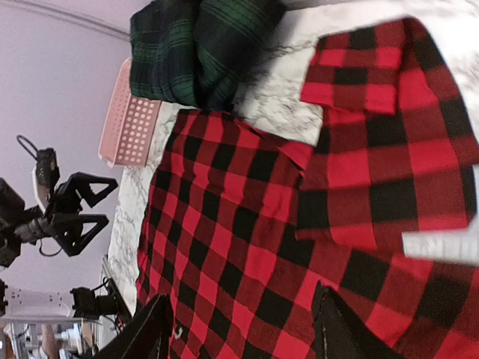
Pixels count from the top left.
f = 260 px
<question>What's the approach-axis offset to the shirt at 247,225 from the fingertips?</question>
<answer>7.7 inches</answer>
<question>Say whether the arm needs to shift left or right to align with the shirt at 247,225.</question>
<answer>Right</answer>
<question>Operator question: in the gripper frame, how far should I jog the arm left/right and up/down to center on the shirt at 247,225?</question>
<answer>Right 0.7 inches / down 4.0 inches</answer>
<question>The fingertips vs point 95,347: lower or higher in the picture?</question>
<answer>Higher</answer>
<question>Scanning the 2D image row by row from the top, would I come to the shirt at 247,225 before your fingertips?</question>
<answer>Yes</answer>
